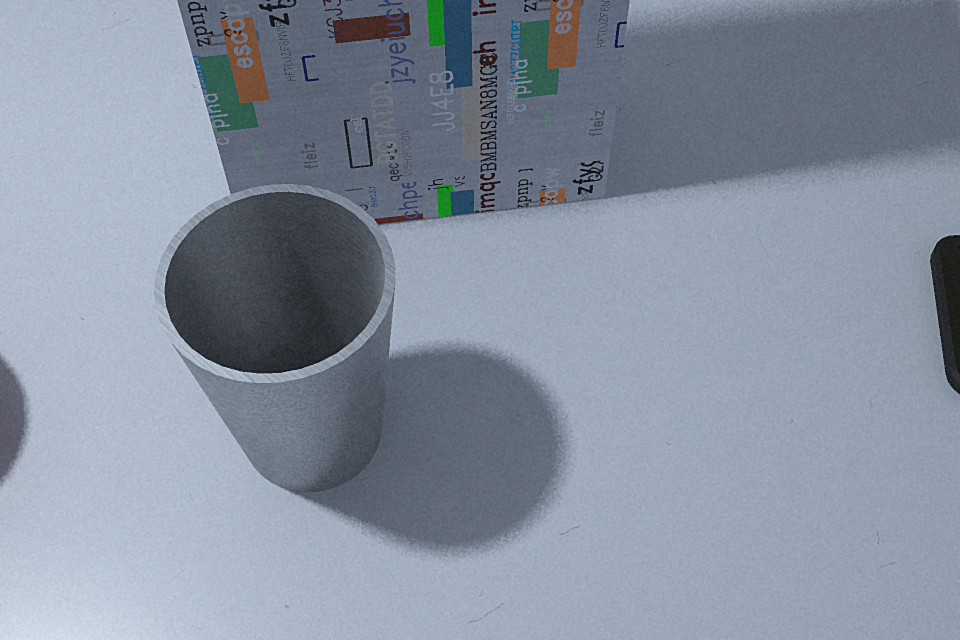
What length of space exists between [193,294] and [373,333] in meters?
0.066

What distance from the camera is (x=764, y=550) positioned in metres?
0.416

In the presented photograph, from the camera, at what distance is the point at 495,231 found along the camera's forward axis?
487 millimetres

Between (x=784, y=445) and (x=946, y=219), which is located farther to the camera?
(x=946, y=219)

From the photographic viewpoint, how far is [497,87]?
43.3cm

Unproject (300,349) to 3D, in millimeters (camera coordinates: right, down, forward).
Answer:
(-63, 10, 439)

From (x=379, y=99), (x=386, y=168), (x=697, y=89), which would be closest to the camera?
(x=379, y=99)

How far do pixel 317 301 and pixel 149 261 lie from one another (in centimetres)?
9.6

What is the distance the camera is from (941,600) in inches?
16.01

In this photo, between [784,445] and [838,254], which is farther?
[838,254]

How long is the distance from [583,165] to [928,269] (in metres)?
0.136

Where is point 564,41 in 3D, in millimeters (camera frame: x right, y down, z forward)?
(28, -93, 419)

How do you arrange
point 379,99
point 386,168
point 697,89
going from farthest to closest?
1. point 697,89
2. point 386,168
3. point 379,99

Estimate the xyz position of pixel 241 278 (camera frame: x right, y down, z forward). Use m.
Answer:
(-0.076, -0.013, 0.401)

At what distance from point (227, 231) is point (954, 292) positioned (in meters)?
0.263

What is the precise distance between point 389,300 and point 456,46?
0.337 ft

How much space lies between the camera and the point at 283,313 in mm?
423

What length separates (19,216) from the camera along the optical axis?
49.2 cm

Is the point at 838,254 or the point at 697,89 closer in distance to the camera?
the point at 838,254

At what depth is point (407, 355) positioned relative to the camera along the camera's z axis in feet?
1.500

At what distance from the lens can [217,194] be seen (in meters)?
0.497

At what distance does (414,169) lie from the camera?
464mm

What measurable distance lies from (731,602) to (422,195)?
0.186 m
